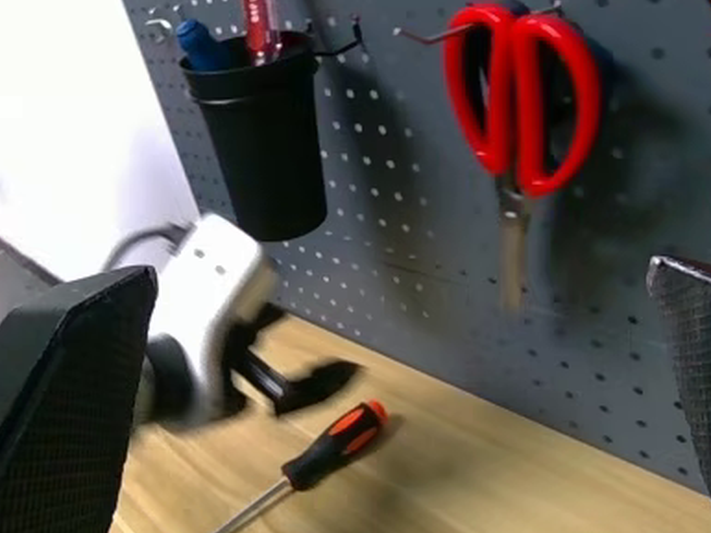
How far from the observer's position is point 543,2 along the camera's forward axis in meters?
0.345

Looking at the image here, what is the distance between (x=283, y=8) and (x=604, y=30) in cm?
24.3

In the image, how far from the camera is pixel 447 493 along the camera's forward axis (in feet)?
1.515

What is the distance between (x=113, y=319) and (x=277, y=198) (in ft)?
1.247

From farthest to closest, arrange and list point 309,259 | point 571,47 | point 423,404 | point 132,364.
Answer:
point 309,259 > point 423,404 > point 571,47 > point 132,364

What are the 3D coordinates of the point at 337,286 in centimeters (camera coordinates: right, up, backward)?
(-1.7, -1.7, -63.0)

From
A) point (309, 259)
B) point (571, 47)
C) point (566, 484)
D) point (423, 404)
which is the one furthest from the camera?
point (309, 259)

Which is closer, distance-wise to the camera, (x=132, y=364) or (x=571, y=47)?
(x=132, y=364)

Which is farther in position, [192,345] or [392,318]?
[392,318]

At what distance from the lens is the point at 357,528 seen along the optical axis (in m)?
0.460

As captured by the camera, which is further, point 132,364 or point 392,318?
point 392,318

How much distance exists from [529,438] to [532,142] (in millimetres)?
215

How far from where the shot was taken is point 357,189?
1.761ft

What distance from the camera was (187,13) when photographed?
60.2cm

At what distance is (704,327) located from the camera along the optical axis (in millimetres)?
92

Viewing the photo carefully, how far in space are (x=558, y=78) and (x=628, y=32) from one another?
3.5 centimetres

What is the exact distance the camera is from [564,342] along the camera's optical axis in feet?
1.518

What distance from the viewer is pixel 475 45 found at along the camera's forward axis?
13.46 inches

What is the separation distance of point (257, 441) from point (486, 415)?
0.577ft

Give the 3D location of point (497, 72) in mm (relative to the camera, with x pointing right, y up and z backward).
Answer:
(65, 89, -332)

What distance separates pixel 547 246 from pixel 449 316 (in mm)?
117

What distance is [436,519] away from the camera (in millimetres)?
448

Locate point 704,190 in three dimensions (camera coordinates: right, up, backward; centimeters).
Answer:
(15.7, 3.4, -32.9)
